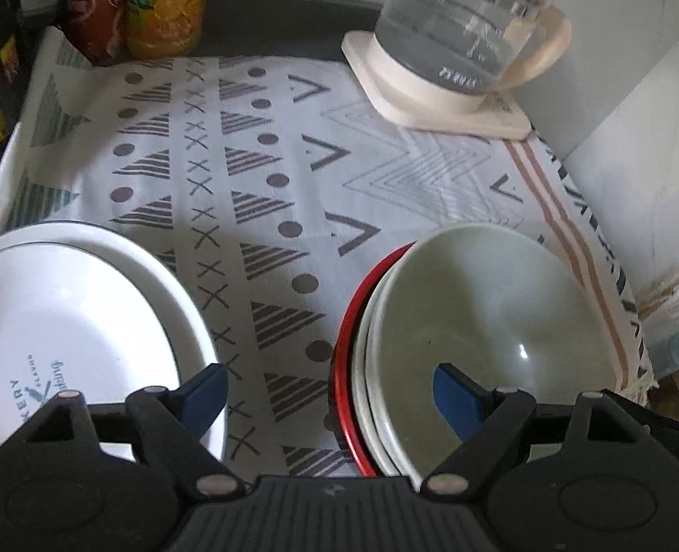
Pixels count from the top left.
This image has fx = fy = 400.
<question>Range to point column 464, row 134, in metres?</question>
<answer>0.41</answer>
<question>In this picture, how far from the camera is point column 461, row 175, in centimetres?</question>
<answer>38</answer>
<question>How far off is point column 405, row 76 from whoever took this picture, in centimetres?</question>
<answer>36</answer>
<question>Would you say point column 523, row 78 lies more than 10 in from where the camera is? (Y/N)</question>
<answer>Y</answer>
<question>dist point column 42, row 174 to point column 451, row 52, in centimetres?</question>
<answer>37</answer>
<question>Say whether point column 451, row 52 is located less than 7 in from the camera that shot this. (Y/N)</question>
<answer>N</answer>
